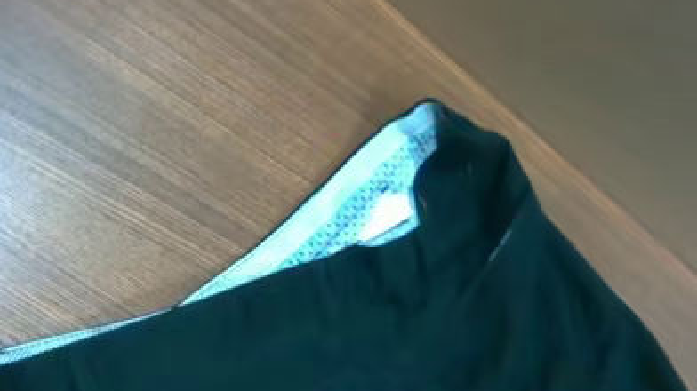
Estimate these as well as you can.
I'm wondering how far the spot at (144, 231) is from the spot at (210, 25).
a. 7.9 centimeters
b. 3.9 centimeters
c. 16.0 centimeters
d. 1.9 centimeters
c
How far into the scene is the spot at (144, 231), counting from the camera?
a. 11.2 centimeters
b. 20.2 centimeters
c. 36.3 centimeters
c
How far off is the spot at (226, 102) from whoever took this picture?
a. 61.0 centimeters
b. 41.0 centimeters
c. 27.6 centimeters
b
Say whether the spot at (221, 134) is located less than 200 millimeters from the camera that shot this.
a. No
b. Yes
a
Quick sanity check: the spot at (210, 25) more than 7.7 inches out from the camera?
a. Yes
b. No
a
